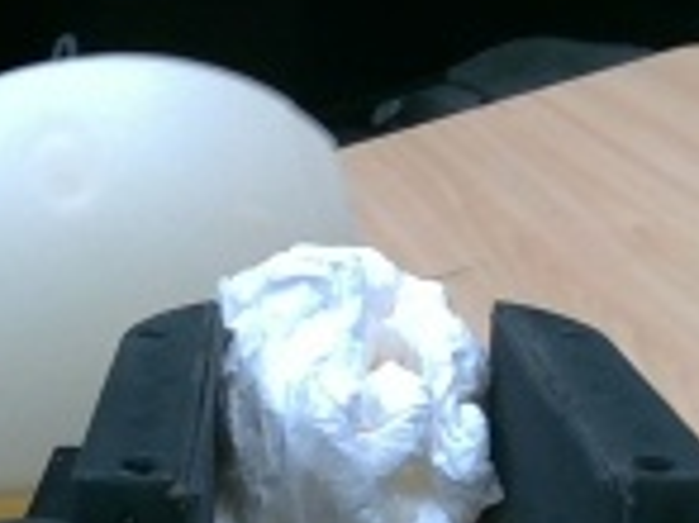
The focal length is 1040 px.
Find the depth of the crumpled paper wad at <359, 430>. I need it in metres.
Its depth is about 0.092 metres.

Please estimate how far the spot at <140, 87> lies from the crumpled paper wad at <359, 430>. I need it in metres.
Roughly 0.086 metres in a straight line.

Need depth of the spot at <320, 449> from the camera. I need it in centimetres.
About 9.1 centimetres.

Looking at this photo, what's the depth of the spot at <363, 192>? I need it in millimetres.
Roughly 580 millimetres.

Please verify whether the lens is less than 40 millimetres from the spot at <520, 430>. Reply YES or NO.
NO

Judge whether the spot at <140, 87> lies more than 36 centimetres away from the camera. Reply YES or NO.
NO

